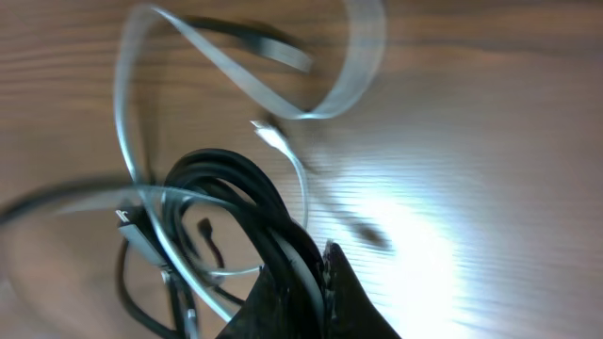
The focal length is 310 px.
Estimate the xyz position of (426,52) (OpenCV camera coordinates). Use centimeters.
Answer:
(7.0, -6.3, 16.6)

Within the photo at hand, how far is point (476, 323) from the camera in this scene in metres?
0.204

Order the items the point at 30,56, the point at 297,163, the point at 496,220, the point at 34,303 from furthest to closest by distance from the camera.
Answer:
the point at 34,303 > the point at 30,56 > the point at 297,163 > the point at 496,220

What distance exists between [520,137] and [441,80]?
52 millimetres

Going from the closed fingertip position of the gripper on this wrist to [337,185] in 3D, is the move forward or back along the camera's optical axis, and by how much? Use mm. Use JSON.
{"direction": "forward", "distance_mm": 116}

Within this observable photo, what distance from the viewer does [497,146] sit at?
0.167 meters

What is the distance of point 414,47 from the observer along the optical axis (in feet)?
0.548

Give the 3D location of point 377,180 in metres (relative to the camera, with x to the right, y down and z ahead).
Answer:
(0.051, 0.008, 0.199)

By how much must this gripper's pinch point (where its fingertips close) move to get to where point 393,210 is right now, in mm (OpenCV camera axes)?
(63, -7, 106)

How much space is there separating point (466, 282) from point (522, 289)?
30 millimetres

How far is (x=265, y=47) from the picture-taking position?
0.654 feet

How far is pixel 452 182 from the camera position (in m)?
0.181

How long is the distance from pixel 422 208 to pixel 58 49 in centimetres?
33.2

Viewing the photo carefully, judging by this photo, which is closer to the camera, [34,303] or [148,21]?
[148,21]

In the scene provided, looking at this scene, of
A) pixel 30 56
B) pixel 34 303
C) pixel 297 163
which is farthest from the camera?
pixel 34 303

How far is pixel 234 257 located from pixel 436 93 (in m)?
0.207

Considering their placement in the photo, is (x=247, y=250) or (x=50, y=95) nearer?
(x=247, y=250)

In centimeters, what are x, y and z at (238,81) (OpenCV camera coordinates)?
(-4.2, -6.1, 21.4)

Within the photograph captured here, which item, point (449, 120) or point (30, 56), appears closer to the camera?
point (449, 120)

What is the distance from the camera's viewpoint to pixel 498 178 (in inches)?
6.75

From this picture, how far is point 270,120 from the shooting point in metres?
0.215

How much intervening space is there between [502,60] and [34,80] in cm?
39.4

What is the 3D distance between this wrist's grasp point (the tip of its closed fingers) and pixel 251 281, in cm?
19.4

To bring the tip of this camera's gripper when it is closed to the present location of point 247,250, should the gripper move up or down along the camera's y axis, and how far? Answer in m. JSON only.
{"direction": "down", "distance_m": 0.035}

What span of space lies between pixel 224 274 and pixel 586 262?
0.850 ft

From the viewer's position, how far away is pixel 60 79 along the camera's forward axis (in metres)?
0.284

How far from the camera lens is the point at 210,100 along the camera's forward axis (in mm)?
228
